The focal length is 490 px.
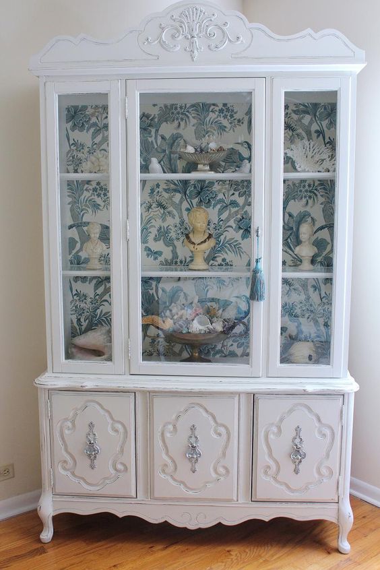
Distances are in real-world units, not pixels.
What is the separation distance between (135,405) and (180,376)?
0.23 meters

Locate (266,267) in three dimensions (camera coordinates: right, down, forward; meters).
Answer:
(0.33, -0.08, 2.10)

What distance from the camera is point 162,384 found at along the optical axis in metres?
2.10

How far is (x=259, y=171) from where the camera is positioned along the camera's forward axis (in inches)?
80.8

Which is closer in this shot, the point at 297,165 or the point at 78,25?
the point at 297,165

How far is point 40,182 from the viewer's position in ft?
8.08

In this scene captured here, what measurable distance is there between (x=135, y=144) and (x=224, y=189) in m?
0.43

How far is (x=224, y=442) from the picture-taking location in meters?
2.12

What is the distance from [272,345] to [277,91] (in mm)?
1060

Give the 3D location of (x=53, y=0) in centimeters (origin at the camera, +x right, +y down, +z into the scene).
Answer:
(-67, -140, 241)

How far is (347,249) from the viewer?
2.08m

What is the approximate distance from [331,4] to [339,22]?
0.38 feet

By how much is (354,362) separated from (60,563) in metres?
1.68

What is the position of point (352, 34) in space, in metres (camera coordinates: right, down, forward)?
(0.81, -1.25, 2.43)

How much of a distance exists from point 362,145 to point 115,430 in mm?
1817

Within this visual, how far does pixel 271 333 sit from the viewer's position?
6.96 feet

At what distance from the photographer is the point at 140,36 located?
2.01 meters

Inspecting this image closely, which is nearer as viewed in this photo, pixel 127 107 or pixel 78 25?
pixel 127 107

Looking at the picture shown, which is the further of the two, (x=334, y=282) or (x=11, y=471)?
(x=11, y=471)

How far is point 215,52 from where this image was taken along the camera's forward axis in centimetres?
200

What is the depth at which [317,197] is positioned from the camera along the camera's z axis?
2104 millimetres
